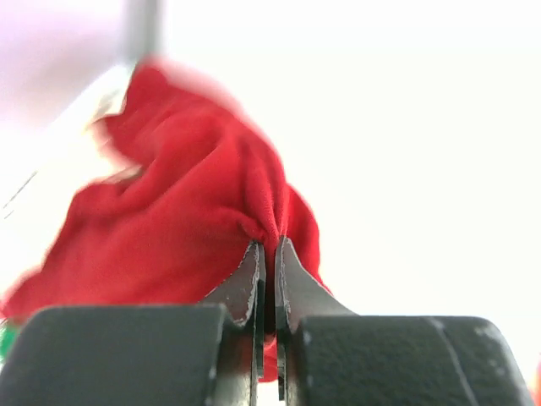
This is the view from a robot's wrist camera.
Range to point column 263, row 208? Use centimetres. Depth: 14.5 centimetres.
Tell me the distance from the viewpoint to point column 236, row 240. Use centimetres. Close to 15.7 centimetres.
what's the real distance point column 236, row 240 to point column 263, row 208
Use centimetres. The distance is about 2.4 centimetres.
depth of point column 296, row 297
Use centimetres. Maybe 8.2 centimetres.
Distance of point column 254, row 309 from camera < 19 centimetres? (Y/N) Y.
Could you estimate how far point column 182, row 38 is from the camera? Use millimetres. 383 millimetres, roughly.
